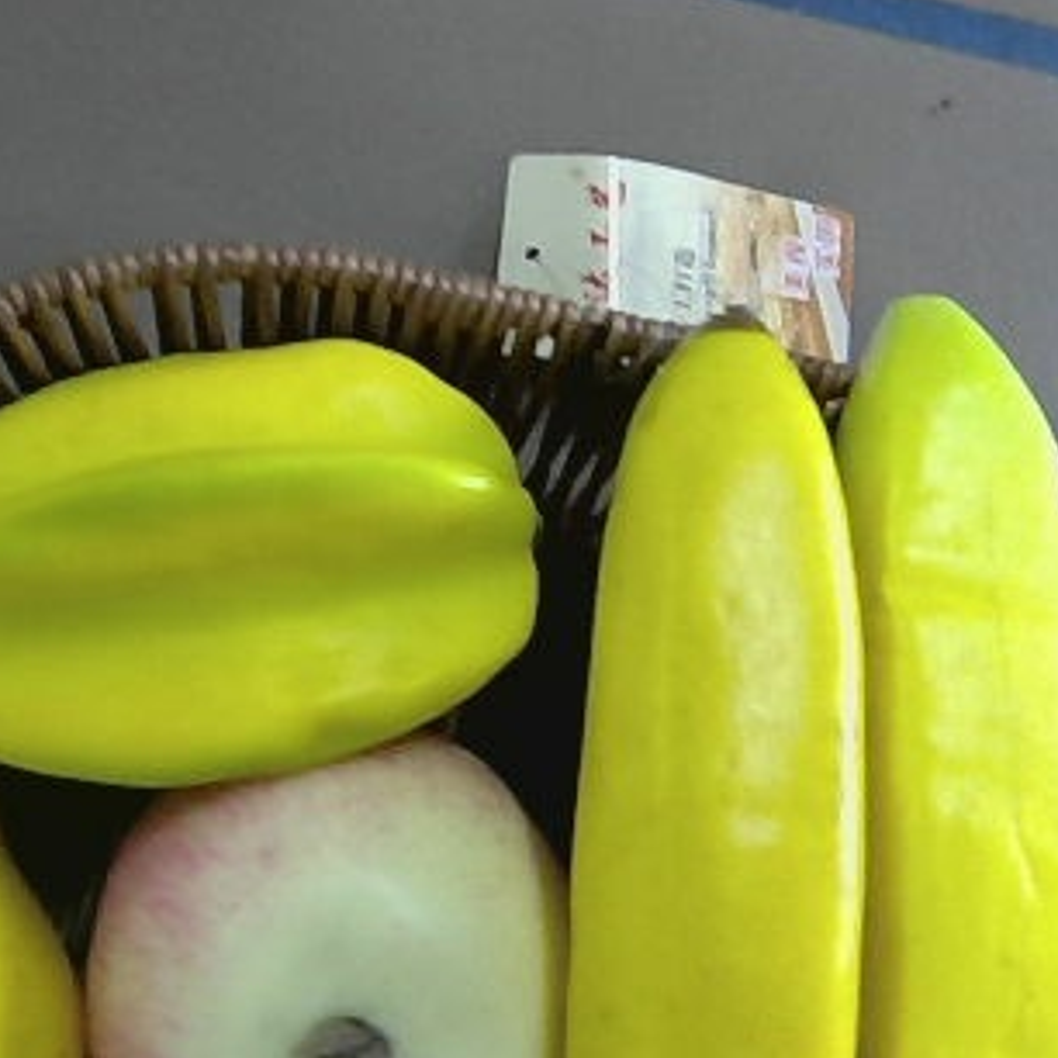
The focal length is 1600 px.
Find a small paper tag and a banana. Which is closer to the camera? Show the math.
Small paper tag: at (606, 229), depth: about 30.9 cm
Banana: at (720, 765), depth: about 21.0 cm
Comparison: 21.0 < 30.9
Answer: banana
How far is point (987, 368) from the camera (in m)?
0.246
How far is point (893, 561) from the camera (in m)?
0.226
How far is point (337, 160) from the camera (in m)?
0.312
